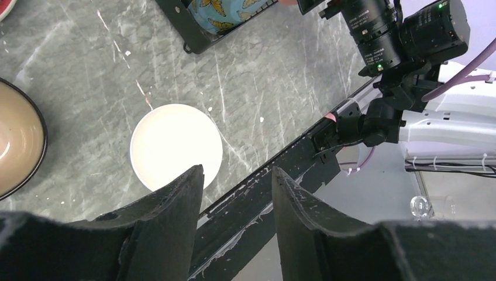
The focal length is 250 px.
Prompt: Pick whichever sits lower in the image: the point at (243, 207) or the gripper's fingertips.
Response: the point at (243, 207)

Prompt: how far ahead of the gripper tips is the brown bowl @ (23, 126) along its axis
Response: 3.6 in

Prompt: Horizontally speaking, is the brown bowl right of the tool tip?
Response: nope

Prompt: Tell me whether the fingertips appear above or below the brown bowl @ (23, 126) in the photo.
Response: below

